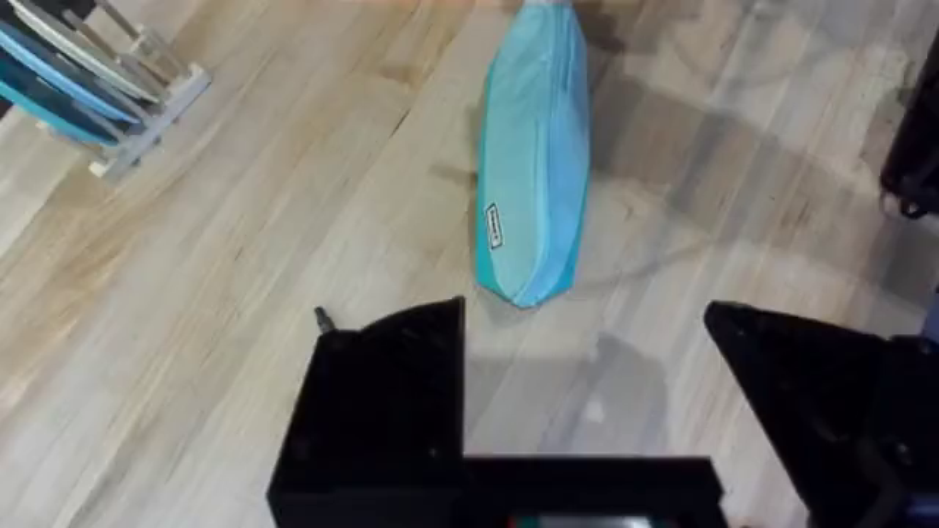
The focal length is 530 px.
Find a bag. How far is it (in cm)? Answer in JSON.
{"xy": [536, 115], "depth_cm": 37.7}
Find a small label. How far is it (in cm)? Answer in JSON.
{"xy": [493, 226], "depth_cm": 39.6}
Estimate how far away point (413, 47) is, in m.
0.488
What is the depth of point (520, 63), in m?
0.413
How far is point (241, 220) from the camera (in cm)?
44.9
